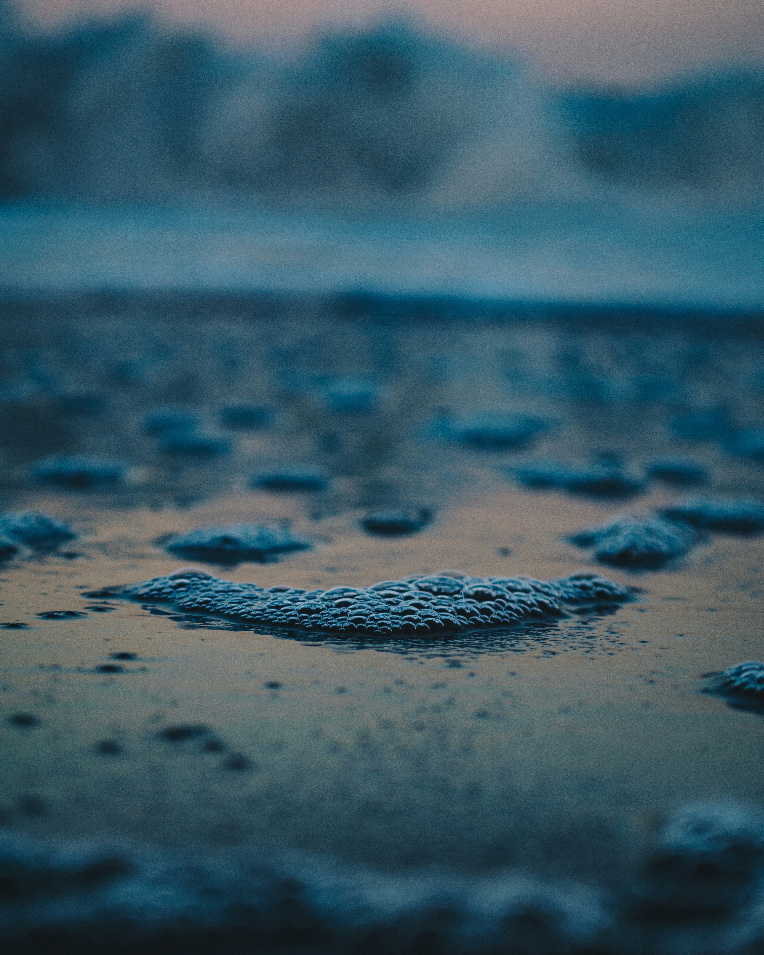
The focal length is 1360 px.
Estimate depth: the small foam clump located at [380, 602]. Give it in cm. 49.9 cm.
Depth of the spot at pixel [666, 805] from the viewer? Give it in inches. I'd say 15.4 in.
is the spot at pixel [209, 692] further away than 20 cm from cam yep
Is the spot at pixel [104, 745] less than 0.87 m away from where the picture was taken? yep
